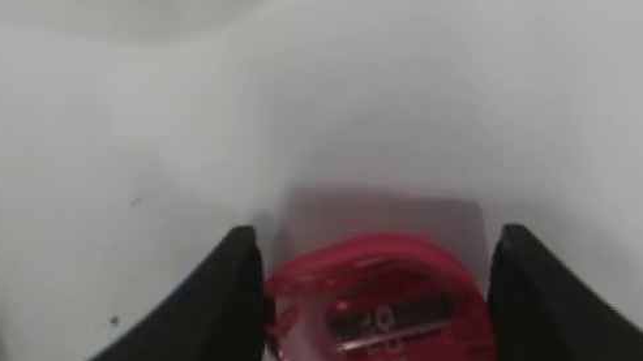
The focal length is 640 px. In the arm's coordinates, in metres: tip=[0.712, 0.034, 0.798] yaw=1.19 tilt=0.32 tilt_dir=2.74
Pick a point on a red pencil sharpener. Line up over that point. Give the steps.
Red pencil sharpener: pixel (385, 332)
Going straight down, the gripper lands at: (374, 245)
Error right in the image ≈ 0.001 m
Error up in the image ≈ -0.010 m
Image right, in the arm's axes = (cos(yaw), sin(yaw)) = (cos(1.19), sin(1.19)) = (0.372, 0.928)
Image up, in the arm's axes = (-sin(yaw), cos(yaw)) = (-0.928, 0.372)
Move = error right × image right + error up × image up = 0.001 × (0.372, 0.928) + (-0.010) × (-0.928, 0.372) = (0.010, -0.003) m
Goal = tip + move = (0.712, 0.034) + (0.010, -0.003) = (0.722, 0.031) m
Length of the move = √(0.010² + (-0.003)²) = 0.010 m
Lined up before the move (within 0.02 m)? 0.010 < 0.02, so yes
